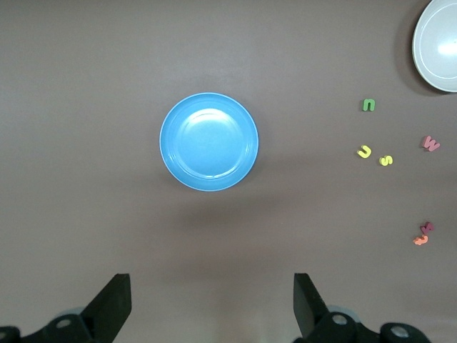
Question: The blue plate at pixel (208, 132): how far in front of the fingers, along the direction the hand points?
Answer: 16.3 in.

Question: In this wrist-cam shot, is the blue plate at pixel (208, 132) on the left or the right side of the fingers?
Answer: Left.

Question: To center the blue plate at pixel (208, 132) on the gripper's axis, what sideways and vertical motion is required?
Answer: Left by 1.4 in and up by 4.4 in.

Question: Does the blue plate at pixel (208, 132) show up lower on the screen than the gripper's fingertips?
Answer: No.

